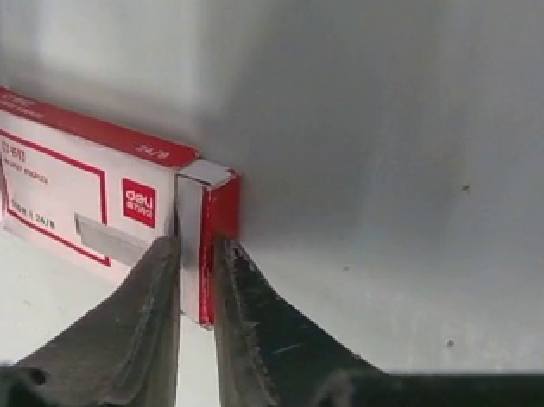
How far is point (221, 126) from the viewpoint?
0.449 ft

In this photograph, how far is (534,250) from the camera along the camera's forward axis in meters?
0.114

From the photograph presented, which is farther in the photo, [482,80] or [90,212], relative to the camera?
[90,212]

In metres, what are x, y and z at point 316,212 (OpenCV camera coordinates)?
(0.008, 0.002, 0.133)

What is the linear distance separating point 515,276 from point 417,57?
0.132 feet

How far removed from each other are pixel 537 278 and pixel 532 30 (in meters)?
0.041

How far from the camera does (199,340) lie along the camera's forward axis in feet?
0.562

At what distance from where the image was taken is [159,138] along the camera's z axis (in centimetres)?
14.8

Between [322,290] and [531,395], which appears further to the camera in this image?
[322,290]

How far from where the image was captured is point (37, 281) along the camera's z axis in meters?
0.202

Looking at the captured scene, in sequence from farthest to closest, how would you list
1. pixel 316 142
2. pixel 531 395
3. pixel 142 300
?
pixel 316 142 → pixel 142 300 → pixel 531 395

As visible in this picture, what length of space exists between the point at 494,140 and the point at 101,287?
11.6 cm

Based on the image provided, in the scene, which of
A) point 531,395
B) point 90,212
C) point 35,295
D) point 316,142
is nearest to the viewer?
point 531,395

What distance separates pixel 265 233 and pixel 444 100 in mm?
48

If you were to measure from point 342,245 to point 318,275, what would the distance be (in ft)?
0.033

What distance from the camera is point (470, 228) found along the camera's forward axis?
118 millimetres

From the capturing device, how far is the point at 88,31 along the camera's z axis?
147 mm

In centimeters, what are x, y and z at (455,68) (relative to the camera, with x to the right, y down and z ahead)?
(2.8, -2.1, 10.8)

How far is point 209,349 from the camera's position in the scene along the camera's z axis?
0.556ft

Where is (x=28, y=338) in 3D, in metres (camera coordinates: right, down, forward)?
(-0.082, 0.046, 0.222)

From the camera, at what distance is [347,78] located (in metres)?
0.118

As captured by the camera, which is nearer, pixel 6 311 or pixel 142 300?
pixel 142 300
